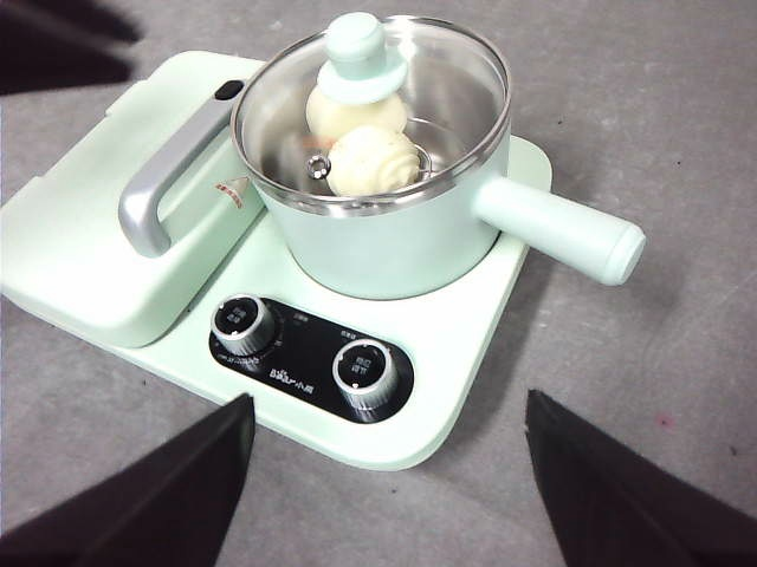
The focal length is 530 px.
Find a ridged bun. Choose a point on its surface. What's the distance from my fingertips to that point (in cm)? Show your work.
Where the fingertips would meet: at (392, 409), depth ≈ 12.3 cm
Ridged bun: at (371, 163), depth ≈ 31.0 cm
Ahead = object depth - fingertip depth = 31.0 - 12.3 = 18.7 cm
Right of the fingertips ≈ -1.0 cm
Down from the fingertips ≈ -9.9 cm
Straight-line distance = √(ahead² + right² + down²) = √(18.7² + (-1.0)² + (-9.9)²) = 21.2 cm
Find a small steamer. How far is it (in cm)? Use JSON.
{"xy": [392, 236], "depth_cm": 27.9}
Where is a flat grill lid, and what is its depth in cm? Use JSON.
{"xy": [82, 236], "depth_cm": 35.5}
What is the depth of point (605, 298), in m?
0.370
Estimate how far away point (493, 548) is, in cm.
29.3
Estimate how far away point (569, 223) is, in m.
0.261
